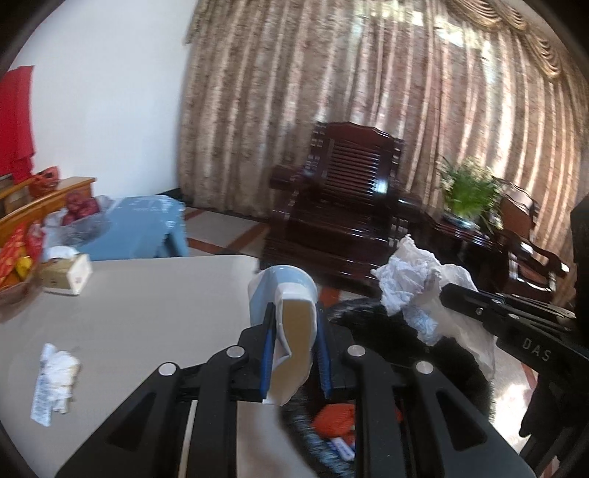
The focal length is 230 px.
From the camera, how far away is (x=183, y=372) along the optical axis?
6.9cm

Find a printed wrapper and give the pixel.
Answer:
(42, 399)

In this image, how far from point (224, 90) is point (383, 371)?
7.777 ft

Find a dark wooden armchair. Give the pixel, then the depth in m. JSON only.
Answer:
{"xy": [349, 198], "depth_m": 1.601}

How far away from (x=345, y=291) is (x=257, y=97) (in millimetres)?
1763

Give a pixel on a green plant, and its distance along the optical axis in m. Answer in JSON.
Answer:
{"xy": [467, 186], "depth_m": 1.036}

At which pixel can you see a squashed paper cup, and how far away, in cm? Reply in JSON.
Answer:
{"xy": [291, 323], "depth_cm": 10.3}

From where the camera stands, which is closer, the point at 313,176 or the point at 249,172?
the point at 313,176

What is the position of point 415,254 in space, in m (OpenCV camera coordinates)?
(0.095, 0.003, 0.160)

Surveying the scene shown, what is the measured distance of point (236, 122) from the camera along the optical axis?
71.16 inches

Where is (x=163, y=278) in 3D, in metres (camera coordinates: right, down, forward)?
(-0.263, 0.057, 0.396)

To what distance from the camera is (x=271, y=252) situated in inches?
51.87

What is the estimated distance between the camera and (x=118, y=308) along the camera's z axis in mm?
299

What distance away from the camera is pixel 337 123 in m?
1.531

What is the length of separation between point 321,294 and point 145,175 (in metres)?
2.001

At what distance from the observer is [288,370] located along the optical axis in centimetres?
10.6

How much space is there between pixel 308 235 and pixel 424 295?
1.061 m

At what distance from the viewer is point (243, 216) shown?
214.1cm

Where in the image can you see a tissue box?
[67,274]

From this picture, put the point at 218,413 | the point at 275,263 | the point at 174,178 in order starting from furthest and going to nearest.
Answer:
the point at 174,178 > the point at 275,263 > the point at 218,413

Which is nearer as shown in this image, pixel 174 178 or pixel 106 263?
pixel 106 263

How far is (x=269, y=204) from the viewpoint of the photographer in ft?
6.666
